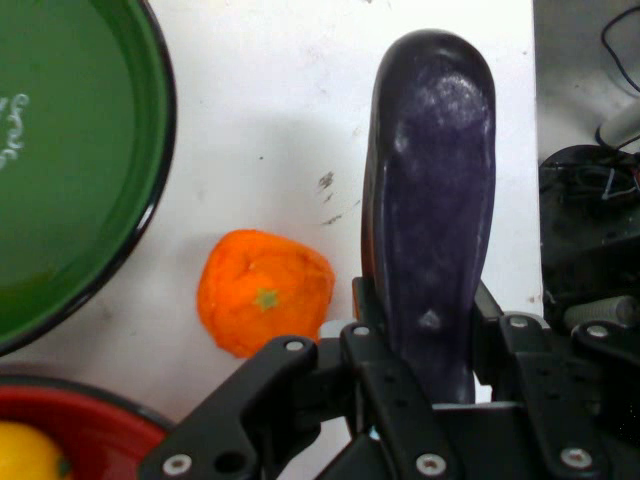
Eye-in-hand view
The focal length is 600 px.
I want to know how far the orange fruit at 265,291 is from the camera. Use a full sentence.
From the lens, the orange fruit at 265,291 is about 25.8 centimetres away.
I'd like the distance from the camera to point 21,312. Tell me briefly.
From the lens, point 21,312 is about 25.5 centimetres away.
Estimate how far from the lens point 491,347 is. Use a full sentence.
The distance from the camera to point 491,347 comes out to 16.3 centimetres.
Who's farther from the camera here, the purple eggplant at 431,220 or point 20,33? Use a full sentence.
Of the purple eggplant at 431,220 and point 20,33, the camera is farther from point 20,33.
